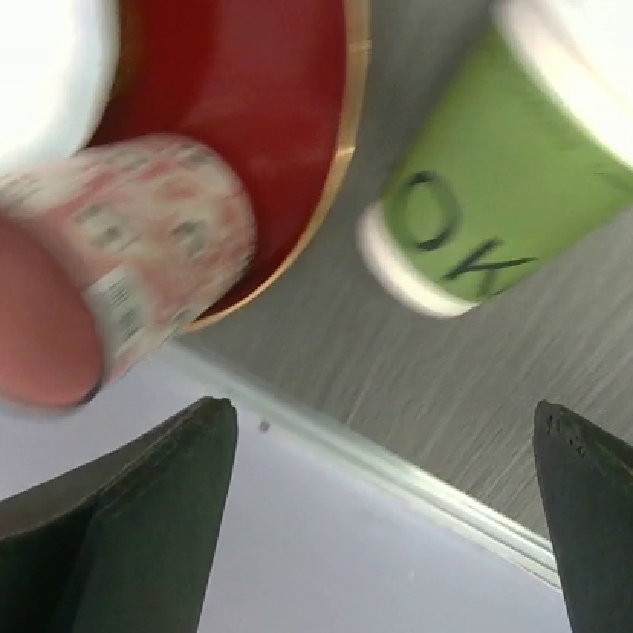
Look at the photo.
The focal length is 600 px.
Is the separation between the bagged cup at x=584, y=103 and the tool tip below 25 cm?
Yes.
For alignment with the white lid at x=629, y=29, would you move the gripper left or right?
Right.
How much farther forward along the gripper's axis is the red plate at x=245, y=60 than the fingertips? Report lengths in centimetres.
18.6 cm.
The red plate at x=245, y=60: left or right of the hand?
Left.
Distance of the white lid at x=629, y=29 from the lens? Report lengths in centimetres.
15.8 cm.
